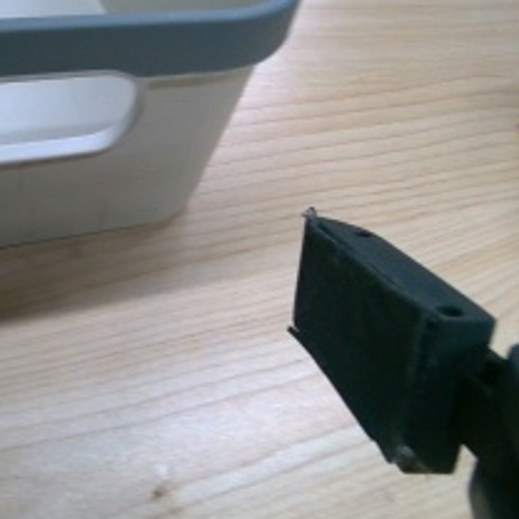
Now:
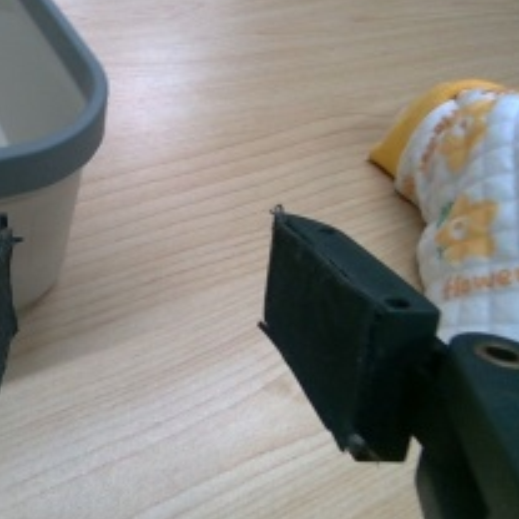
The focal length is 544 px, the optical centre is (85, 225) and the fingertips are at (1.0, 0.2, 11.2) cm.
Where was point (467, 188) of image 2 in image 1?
out of view
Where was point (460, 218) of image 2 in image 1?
out of view
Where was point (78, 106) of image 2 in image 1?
out of view
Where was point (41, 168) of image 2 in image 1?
[232, 44]
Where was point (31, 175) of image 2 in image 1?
[222, 50]
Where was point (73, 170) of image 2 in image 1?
[254, 61]
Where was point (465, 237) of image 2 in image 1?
out of view
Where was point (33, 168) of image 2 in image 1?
[225, 41]
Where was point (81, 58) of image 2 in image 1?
out of view
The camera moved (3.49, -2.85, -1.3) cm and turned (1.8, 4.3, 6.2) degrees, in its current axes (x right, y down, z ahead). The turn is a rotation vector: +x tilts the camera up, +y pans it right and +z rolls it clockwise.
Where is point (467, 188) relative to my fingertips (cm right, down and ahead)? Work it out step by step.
In image 1: out of view, so can't triangulate
Estimated depth ≈ 22.3 cm
Right of the camera ≈ 15.9 cm
Down from the camera ≈ -1.5 cm
Offset = (right, down, depth) − fingertips = (15.9, -1.5, 22.3) − (1.0, 0.2, 11.2) = (14.9, -1.7, 11.1) cm
Between the fingers? no
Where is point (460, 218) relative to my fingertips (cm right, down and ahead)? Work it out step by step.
In image 1: out of view, so can't triangulate
Estimated depth ≈ 22.1 cm
Right of the camera ≈ 15.4 cm
Down from the camera ≈ -0.3 cm
Offset = (right, down, depth) − fingertips = (15.4, -0.3, 22.1) − (1.0, 0.2, 11.2) = (14.4, -0.5, 10.9) cm
Between the fingers? no
